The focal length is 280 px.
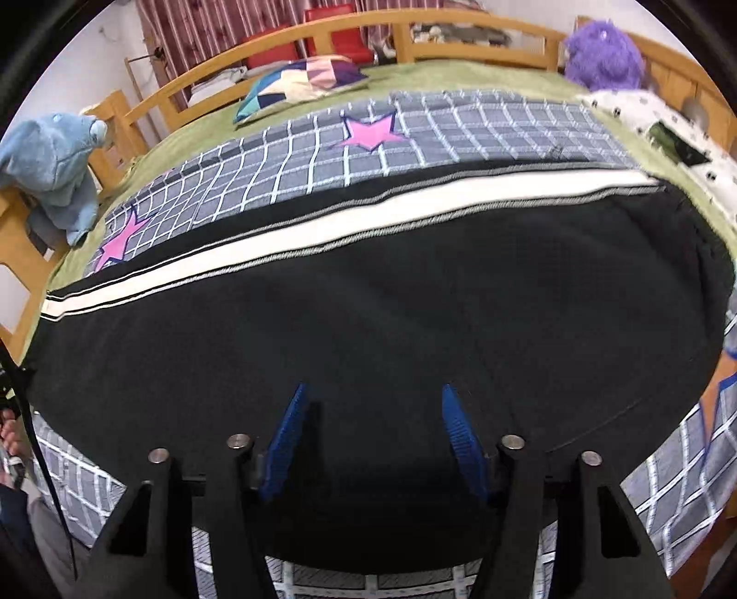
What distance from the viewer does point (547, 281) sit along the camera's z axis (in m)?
0.156

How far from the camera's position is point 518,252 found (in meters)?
0.170

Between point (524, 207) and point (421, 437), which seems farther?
point (524, 207)

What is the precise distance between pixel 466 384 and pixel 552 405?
0.160ft

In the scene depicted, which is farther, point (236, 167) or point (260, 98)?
point (260, 98)

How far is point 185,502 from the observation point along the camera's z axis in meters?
0.057

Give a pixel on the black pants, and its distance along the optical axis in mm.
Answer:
(392,314), 168 mm

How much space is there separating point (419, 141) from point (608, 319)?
12.07 inches

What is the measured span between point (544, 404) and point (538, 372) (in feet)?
0.057

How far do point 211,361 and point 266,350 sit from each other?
4.5 centimetres

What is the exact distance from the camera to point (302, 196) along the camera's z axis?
246 millimetres

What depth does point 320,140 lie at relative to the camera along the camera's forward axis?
360 mm

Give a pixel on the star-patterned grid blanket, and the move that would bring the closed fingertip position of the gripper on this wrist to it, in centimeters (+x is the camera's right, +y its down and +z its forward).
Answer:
[415,125], offset (6.0, -31.4, 21.9)

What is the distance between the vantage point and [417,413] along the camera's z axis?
0.134 metres

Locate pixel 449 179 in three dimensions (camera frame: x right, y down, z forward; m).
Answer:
(0.063, -0.111, 0.210)

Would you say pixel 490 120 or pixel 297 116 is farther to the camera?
pixel 297 116

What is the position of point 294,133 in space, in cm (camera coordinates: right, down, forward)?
(-12.3, -28.2, 36.6)

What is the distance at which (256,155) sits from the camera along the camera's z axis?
1.219 feet

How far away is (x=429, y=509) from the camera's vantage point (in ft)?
0.350
